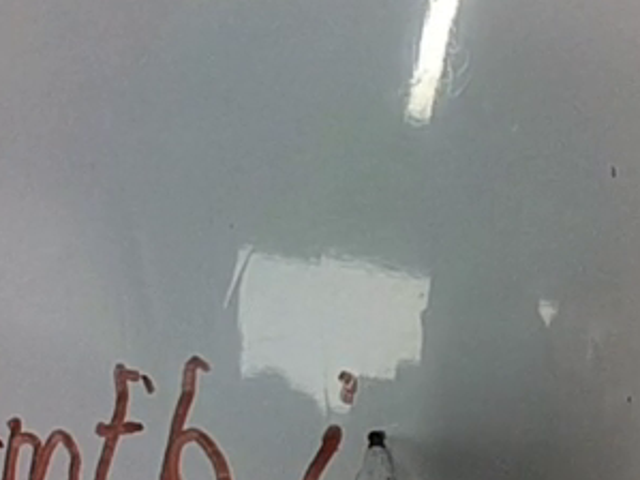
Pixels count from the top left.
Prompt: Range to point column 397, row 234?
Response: It's 5.8 inches away.

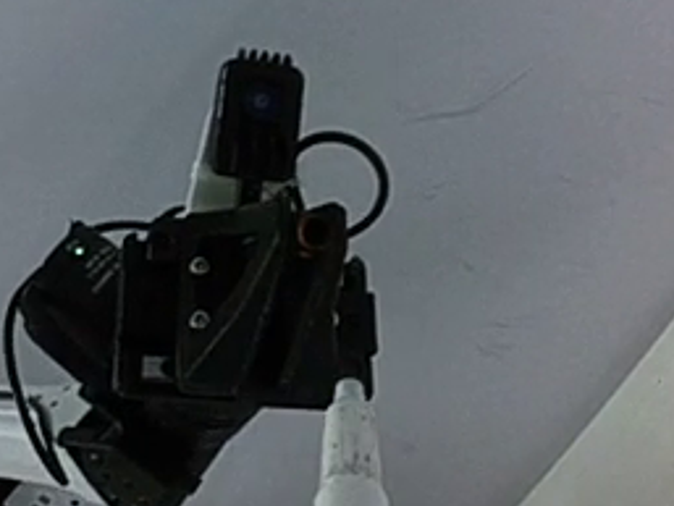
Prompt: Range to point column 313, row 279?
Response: It's 12.1 inches away.

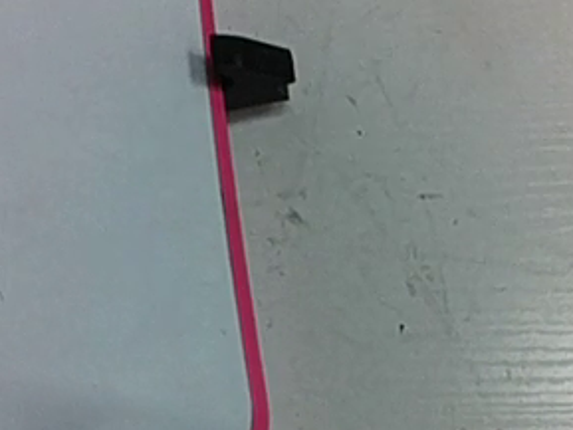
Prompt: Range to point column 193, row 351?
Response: It's 7.3 inches away.

